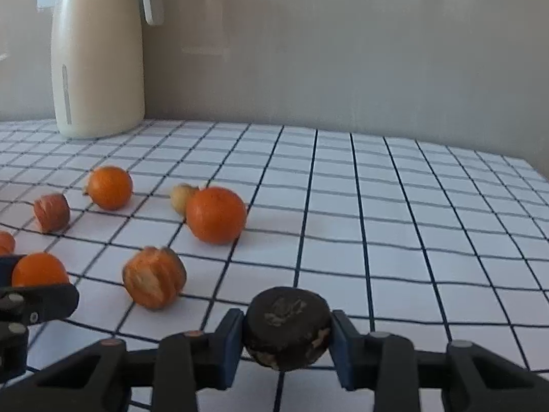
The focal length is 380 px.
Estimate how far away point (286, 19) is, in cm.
46.2
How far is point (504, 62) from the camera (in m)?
0.45
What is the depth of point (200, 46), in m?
0.49
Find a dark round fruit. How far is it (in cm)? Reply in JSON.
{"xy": [285, 329], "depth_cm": 13.3}
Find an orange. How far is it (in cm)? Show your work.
Location: (215, 212)
Opposite edges: (186, 215), (246, 215)
Size in pixels = 246 - 186 = 60 px
Real size ≈ 4.3 cm
Distance = focal length · real size / size in pixels = 380 · 4.3 / 60 = 27.2 cm
